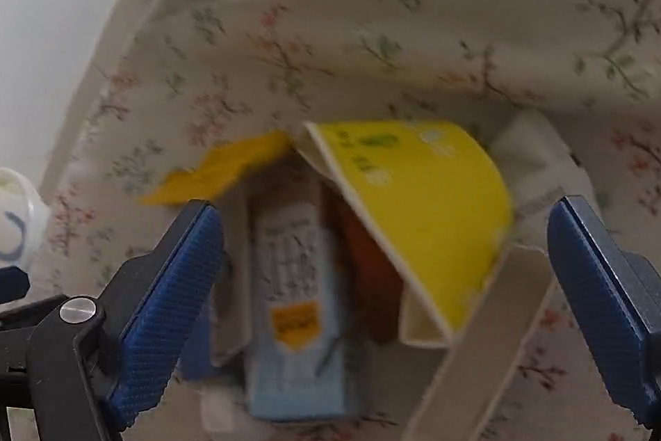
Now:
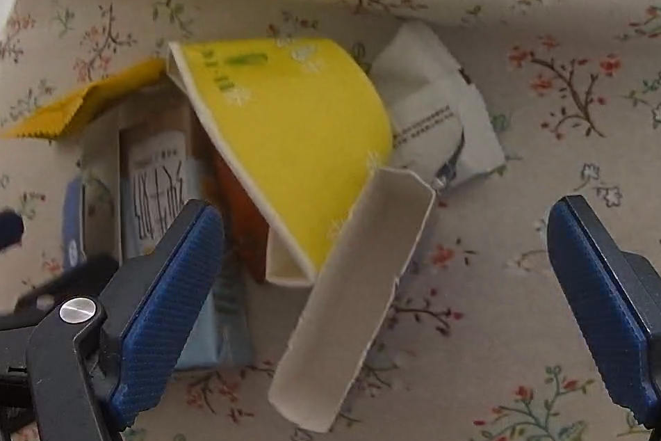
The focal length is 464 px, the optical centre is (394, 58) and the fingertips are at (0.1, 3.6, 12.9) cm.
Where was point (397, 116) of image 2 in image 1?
[516, 195]
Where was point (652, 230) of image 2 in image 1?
out of view
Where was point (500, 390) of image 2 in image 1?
[595, 437]
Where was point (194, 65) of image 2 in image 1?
[332, 144]
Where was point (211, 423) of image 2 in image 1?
out of view
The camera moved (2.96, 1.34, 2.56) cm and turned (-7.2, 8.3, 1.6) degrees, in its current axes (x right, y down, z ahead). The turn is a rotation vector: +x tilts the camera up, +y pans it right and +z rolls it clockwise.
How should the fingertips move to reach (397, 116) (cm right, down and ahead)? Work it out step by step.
In image 1: (516, 195)
Lens distortion: too large to triangulate
Estimated depth: about 20.3 cm
Right of the camera = (x - centre x) * depth / focal length = (397 - 394) * 20.3 / 464 = 0.1 cm
Down from the camera = (y - centre y) * depth / focal length = (116 - 58) * 20.3 / 464 = 2.5 cm
Offset = (right, down, depth) - fingertips = (0.1, 2.5, 20.3) - (0.1, 3.6, 12.9) = (0.0, -1.1, 7.4) cm
Would the fingertips close on that exact spot? no
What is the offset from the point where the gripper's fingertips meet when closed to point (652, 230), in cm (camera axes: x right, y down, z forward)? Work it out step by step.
In image 1: out of view, so can't triangulate
Estimated depth: about 18.1 cm
Right of the camera: about 12.0 cm
Down from the camera: about 8.0 cm
Offset = (right, down, depth) - fingertips = (12.0, 8.0, 18.1) - (0.1, 3.6, 12.9) = (11.9, 4.4, 5.2) cm
Would the fingertips close on that exact spot? no
